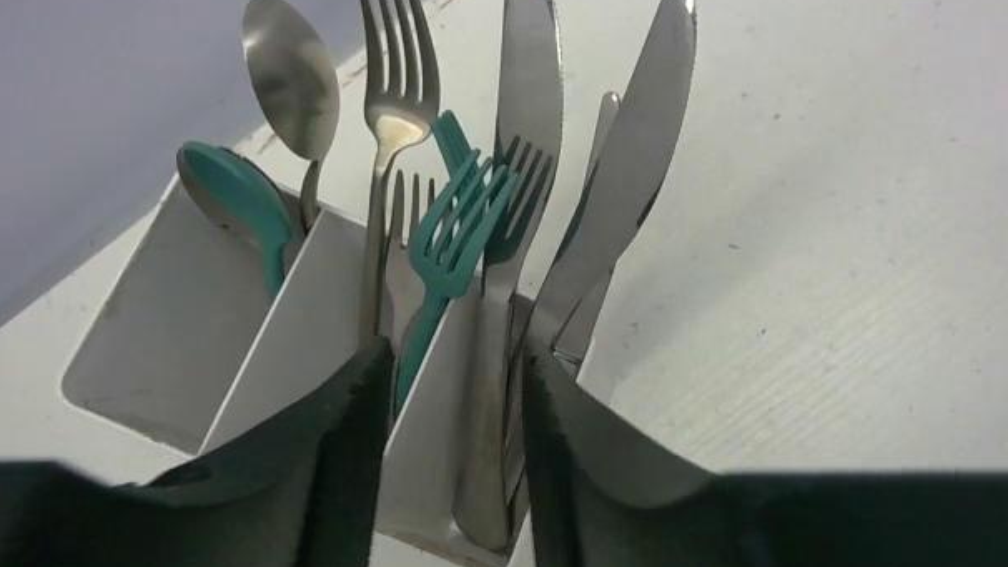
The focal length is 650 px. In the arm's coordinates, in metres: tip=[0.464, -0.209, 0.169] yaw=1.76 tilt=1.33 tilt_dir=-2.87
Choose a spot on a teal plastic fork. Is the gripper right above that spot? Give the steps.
Teal plastic fork: at (454, 228)
Going straight down, the gripper lands at: (571, 486)
Gap right in the image: about -0.010 m
Gap up in the image: about 0.060 m
Image right, in the arm's axes = (cos(yaw), sin(yaw)) = (cos(1.76), sin(1.76)) = (-0.188, 0.982)
Image up, in the arm's axes = (-sin(yaw), cos(yaw)) = (-0.982, -0.188)
Move = gap right * image right + gap up * image up = -0.010 * (-0.188, 0.982) + 0.060 * (-0.982, -0.188) = (-0.057, -0.021) m
Target = tip + move = (0.464, -0.209) + (-0.057, -0.021) = (0.407, -0.230) m
Distance to move = sqrt((-0.057)^2 + (-0.021)^2) = 0.061 m
Lined up (within 0.02 m)? 0.061 >= 0.02, so no
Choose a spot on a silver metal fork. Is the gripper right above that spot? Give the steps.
Silver metal fork: at (403, 87)
Going straight down, the gripper lands at: (571, 486)
Gap right in the image: about -0.020 m
Gap up in the image: about 0.099 m
Image right, in the arm's axes = (cos(yaw), sin(yaw)) = (cos(1.76), sin(1.76)) = (-0.188, 0.982)
Image up, in the arm's axes = (-sin(yaw), cos(yaw)) = (-0.982, -0.188)
Move = gap right * image right + gap up * image up = -0.020 * (-0.188, 0.982) + 0.099 * (-0.982, -0.188) = (-0.093, -0.038) m
Target = tip + move = (0.464, -0.209) + (-0.093, -0.038) = (0.371, -0.247) m
Distance to move = sqrt((-0.093)^2 + (-0.038)^2) = 0.100 m
Lined up (within 0.02 m)? 0.100 >= 0.02, so no
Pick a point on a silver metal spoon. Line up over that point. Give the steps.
Silver metal spoon: at (288, 60)
Going straight down, the gripper lands at: (571, 486)
Gap right in the image: about -0.050 m
Gap up in the image: about 0.102 m
Image right, in the arm's axes = (cos(yaw), sin(yaw)) = (cos(1.76), sin(1.76)) = (-0.188, 0.982)
Image up, in the arm's axes = (-sin(yaw), cos(yaw)) = (-0.982, -0.188)
Move = gap right * image right + gap up * image up = -0.050 * (-0.188, 0.982) + 0.102 * (-0.982, -0.188) = (-0.091, -0.068) m
Target = tip + move = (0.464, -0.209) + (-0.091, -0.068) = (0.373, -0.277) m
Distance to move = sqrt((-0.091)^2 + (-0.068)^2) = 0.114 m
Lined up before moving (within 0.02 m)? 0.114 >= 0.02, so no
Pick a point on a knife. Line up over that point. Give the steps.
Knife: at (621, 190)
Going straight down, the gripper lands at: (571, 486)
Gap right in the image: about 0.042 m
Gap up in the image: about 0.068 m
Image right, in the arm's axes = (cos(yaw), sin(yaw)) = (cos(1.76), sin(1.76)) = (-0.188, 0.982)
Image up, in the arm's axes = (-sin(yaw), cos(yaw)) = (-0.982, -0.188)
Move = gap right * image right + gap up * image up = 0.042 * (-0.188, 0.982) + 0.068 * (-0.982, -0.188) = (-0.075, 0.028) m
Target = tip + move = (0.464, -0.209) + (-0.075, 0.028) = (0.389, -0.181) m
Distance to move = sqrt((-0.075)^2 + 0.028^2) = 0.080 m
Lined up before moving (within 0.02 m)? 0.080 >= 0.02, so no
